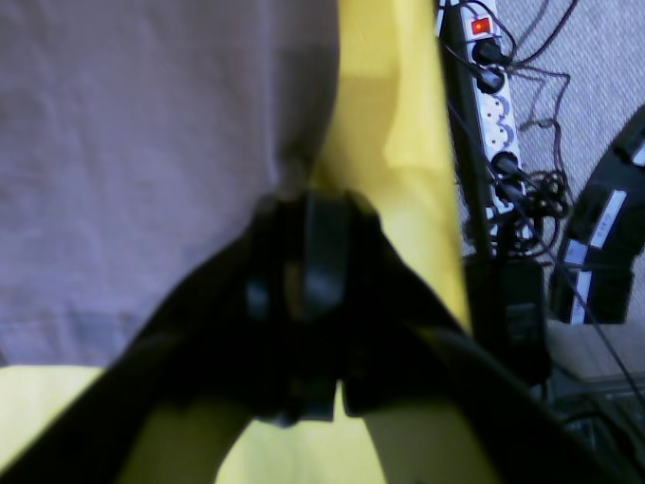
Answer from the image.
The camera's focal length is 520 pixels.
does the point at (424,205) sit closer to the lens than the point at (639,92) does Answer: yes
Checking: how far is the point at (70,77) from my camera right now (m)? Number only. Answer: 0.162
which of the point at (101,178) and the point at (14,291) does the camera see from farther away Answer: point at (14,291)
So how far away from us is the point at (60,365) in this picture (m)? Number only. Answer: 0.205
how far apart the point at (424,205) and the point at (14,291)
Use m. Number only. Answer: 0.160
distance the point at (60,365) and the point at (70,77)
Use m. Number only. Answer: 0.115
At what distance from the camera does the point at (164,81) appear (m)? Number only. Answer: 0.159
